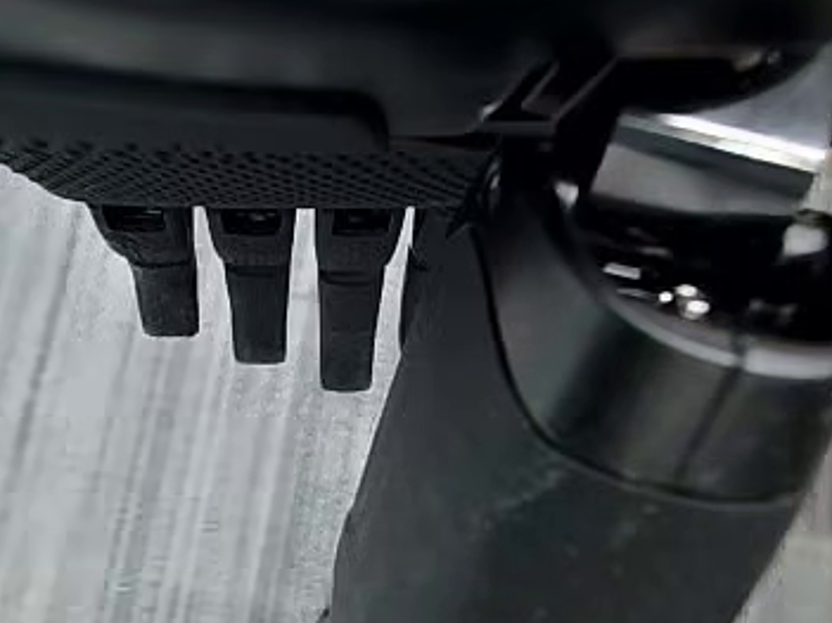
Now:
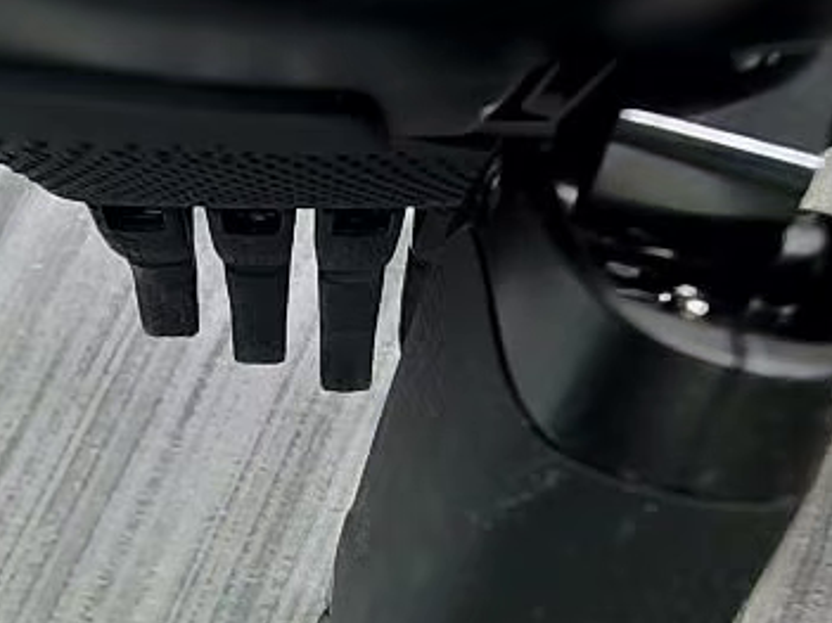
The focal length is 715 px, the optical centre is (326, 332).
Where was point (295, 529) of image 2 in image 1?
[159, 525]
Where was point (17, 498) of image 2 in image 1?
out of view
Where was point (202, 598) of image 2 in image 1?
[79, 616]
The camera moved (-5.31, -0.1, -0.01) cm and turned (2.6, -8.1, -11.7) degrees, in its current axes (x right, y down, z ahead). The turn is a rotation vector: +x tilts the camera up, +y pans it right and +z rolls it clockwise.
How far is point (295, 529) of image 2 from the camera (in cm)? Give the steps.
Same point in image 1: (159, 525)
Lens distortion: small
With the camera's turn undone = (159, 525) rotated by (-2.6, 8.1, 11.7) degrees = (223, 527)
Parallax in x = 223 - 295 = -72 px
Pixels from centre = 223 - 326 = -103 px
Depth = (focal length × move right - pixels from centre × move ahead) / parallax = (715 × (-5.31) - (-103) × (-0.01)) / (-72) = (-3796.65 - 1.03) / (-72) = -3797.68 / (-72) = 52.7 cm
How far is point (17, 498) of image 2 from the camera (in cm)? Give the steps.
Same point in image 1: out of view, so can't triangulate
Depth by eye ≈ 56.3 cm
